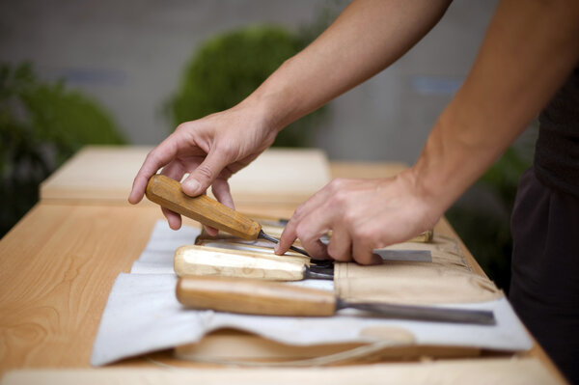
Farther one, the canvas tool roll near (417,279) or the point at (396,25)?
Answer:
The point at (396,25)
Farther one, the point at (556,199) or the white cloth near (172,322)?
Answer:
The point at (556,199)
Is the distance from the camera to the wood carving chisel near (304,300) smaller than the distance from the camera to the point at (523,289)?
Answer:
Yes
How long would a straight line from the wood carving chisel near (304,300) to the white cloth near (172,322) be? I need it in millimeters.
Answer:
105 mm
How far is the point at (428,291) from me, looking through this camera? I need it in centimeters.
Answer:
65.9 cm
